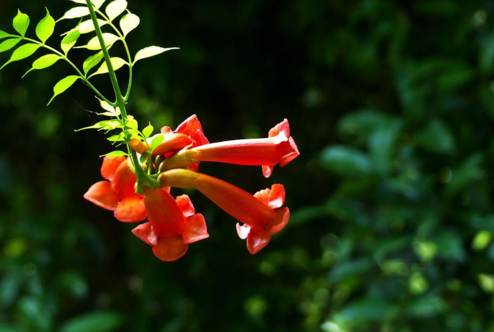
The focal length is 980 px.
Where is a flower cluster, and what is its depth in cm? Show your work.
Position in the image: (184, 173)
Edges: (84, 196), (282, 184)
Span in pixels = √((282 - 84)² + (196 - 184)²) = 198 px
True span ≈ 10.0 cm
Depth = focal length · true span / span in pixels = 980 · 10.0 / 198 = 49.5 cm
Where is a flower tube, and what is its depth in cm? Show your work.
Position in the image: (238, 204)
Edges: (164, 172), (284, 226)
Span in pixels = √((284 - 164)² + (226 - 172)²) = 132 px
True span ≈ 6.6 cm
Depth = focal length · true span / span in pixels = 980 · 6.6 / 132 = 49.0 cm
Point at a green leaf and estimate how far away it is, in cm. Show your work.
Position in the image: (383, 145)
Edges: (379, 172), (389, 121)
Span in pixels = √((389 - 379)² + (172 - 121)²) = 52 px
True span ≈ 5.3 cm
Depth = focal length · true span / span in pixels = 980 · 5.3 / 52 = 99.9 cm
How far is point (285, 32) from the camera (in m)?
1.243
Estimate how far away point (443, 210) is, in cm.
99.7
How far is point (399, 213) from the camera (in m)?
1.006
